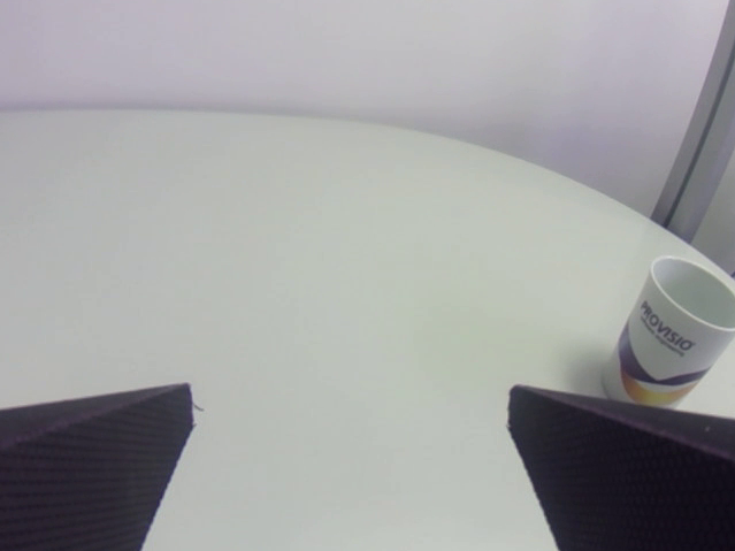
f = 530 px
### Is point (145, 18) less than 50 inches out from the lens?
yes

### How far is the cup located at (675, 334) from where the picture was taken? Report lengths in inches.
approximately 11.5 inches

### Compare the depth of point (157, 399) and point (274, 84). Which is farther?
point (274, 84)

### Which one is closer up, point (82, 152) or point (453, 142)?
point (82, 152)

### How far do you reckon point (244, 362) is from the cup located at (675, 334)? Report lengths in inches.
approximately 11.0 inches

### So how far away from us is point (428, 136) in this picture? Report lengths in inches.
approximately 27.6 inches

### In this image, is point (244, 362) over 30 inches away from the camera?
no

